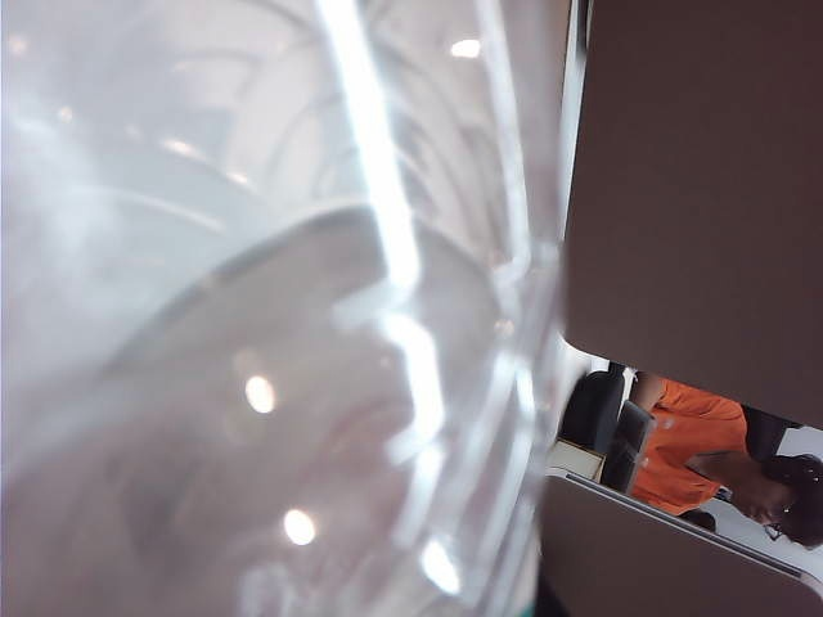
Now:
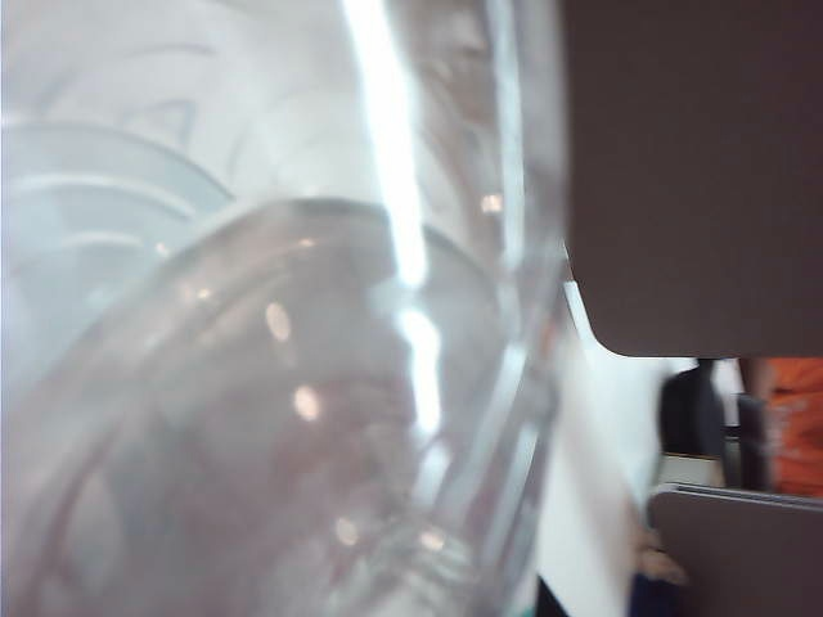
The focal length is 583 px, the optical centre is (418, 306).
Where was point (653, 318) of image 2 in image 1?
[617, 323]
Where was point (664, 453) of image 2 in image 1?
[559, 439]
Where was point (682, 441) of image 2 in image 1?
[580, 433]
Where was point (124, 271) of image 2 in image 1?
[166, 117]
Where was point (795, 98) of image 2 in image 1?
out of view
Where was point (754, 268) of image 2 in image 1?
[730, 309]
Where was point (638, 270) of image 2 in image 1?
[623, 275]
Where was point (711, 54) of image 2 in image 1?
[787, 96]
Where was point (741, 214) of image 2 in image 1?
[742, 256]
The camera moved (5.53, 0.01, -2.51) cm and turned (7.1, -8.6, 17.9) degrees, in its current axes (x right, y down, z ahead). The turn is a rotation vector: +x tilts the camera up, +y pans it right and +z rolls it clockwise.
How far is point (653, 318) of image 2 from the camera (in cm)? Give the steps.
Same point in image 1: (617, 323)
Lens distortion: small
With the camera's turn undone = (617, 323) rotated by (-7.1, 8.6, -17.9) degrees = (727, 317)
Disparity in x = 727 - 653 = 74 px
Pixels from centre = 727 - 418 = 309 px
Depth = (focal length * move right - pixels from centre * move ahead) / disparity = (583 * 5.53 - 309 * (-2.51)) / 74 = (3223.99 - (-775.59)) / 74 = 3999.58 / 74 = 54.0 cm
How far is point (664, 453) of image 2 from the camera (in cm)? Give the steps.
Same point in image 1: (559, 439)
Lens distortion: small
With the camera's turn undone = (559, 439) rotated by (-7.1, 8.6, -17.9) degrees = (711, 457)
Disparity in x = 711 - 664 = 47 px
Pixels from centre = 711 - 418 = 293 px
Depth = (focal length * move right - pixels from centre * move ahead) / disparity = (583 * 5.53 - 293 * (-2.51)) / 47 = (3223.99 - (-735.43)) / 47 = 3959.42 / 47 = 84.2 cm
